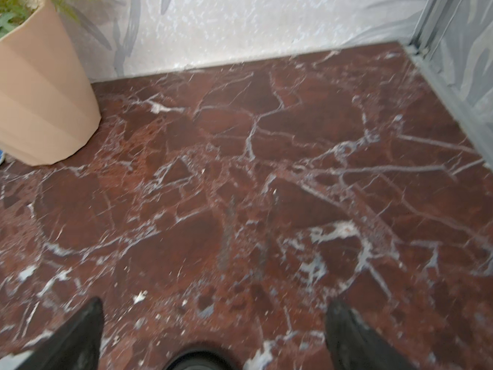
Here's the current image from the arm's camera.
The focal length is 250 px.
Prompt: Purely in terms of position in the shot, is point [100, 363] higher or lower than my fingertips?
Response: Point [100, 363] is lower in the shot.

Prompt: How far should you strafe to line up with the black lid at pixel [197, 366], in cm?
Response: Probably 1.5 cm left.

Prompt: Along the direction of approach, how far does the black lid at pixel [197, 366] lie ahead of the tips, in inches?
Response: I'd say 2.3 in.

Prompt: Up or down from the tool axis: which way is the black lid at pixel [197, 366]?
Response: Shift down.

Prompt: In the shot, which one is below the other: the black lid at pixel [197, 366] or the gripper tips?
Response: The black lid at pixel [197, 366] appears below the gripper tips in the shot.

